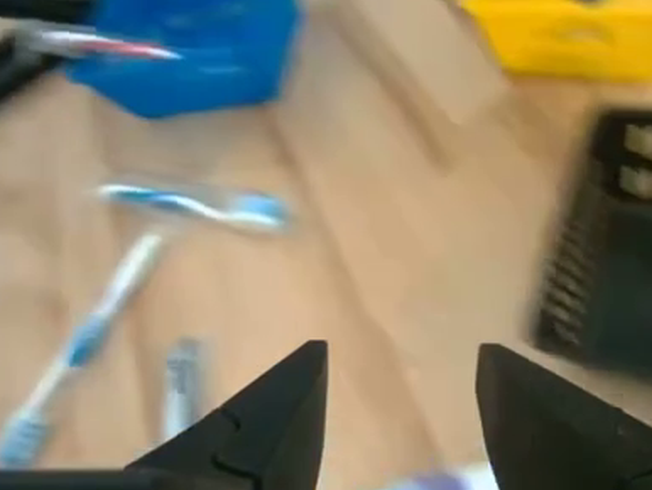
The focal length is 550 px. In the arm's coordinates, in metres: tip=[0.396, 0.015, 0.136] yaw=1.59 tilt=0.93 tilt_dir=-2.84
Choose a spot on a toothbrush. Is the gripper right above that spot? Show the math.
Toothbrush: at (252, 212)
Going straight down, the gripper lands at: (510, 475)
Gap right in the image ≈ -0.132 m
Gap up in the image ≈ 0.156 m
Image right, in the arm's axes = (cos(yaw), sin(yaw)) = (cos(1.59), sin(1.59)) = (-0.019, 1.000)
Image up, in the arm's axes = (-sin(yaw), cos(yaw)) = (-1.000, -0.019)
Move = gap right × image right + gap up × image up = -0.132 × (-0.019, 1.000) + 0.156 × (-1.000, -0.019) = (-0.153, -0.135) m
Target = tip + move = (0.396, 0.015) + (-0.153, -0.135) = (0.243, -0.120) m
Length of the move = √((-0.153)² + (-0.135)²) = 0.204 m
Lined up (within 0.02 m)? 0.204 ≥ 0.02, so no
